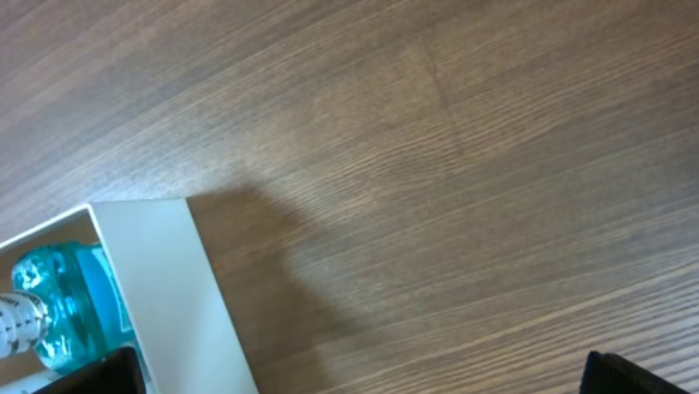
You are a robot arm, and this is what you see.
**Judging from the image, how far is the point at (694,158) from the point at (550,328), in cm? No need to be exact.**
15 centimetres

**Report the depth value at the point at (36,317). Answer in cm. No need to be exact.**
25 centimetres

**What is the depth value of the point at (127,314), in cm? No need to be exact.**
30 centimetres

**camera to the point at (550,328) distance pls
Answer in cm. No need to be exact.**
32 centimetres

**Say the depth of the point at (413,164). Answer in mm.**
341 millimetres

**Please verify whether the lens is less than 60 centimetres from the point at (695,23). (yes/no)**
yes

